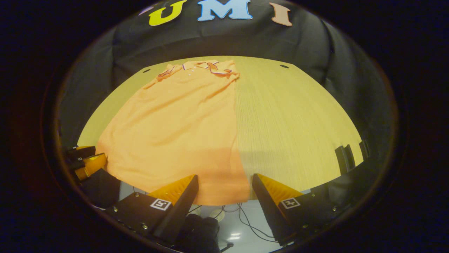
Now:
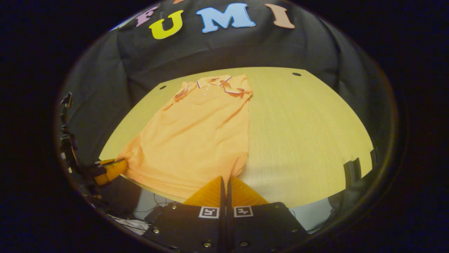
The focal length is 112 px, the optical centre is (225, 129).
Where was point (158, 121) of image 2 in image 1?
[137, 99]
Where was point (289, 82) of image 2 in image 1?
[277, 71]
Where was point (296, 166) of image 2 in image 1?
[288, 146]
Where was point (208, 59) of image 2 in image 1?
[197, 46]
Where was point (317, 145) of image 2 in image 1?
[307, 128]
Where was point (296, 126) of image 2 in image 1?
[284, 108]
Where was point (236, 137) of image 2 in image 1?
[221, 112]
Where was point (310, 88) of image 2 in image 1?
[297, 79]
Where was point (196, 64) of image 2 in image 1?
[185, 49]
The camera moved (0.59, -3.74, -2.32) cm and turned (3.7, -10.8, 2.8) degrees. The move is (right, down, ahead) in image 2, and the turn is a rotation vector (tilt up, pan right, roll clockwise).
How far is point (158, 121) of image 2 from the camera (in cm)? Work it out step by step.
In image 1: (137, 99)
Lens distortion: too large to triangulate
Estimated depth ≈ 29.0 cm
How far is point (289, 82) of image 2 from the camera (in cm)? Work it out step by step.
In image 1: (277, 71)
Lens distortion: too large to triangulate
Estimated depth ≈ 33.6 cm
